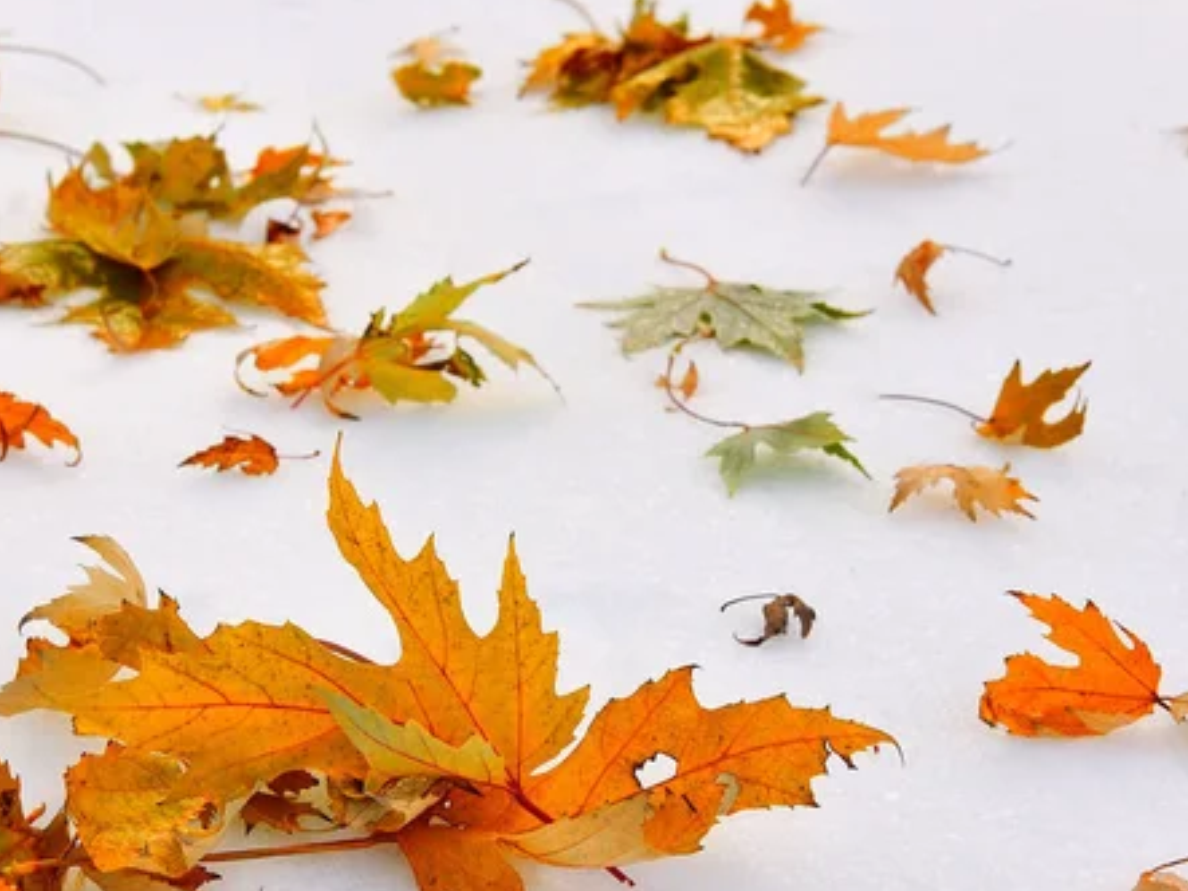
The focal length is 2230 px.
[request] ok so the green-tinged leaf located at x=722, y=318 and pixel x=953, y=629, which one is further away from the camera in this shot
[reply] The green-tinged leaf located at x=722, y=318
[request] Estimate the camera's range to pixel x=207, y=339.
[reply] Approximately 86.2 cm
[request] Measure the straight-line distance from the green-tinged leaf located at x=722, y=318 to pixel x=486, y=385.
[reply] Approximately 10.1 cm
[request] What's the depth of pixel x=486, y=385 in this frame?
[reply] Approximately 83.7 cm
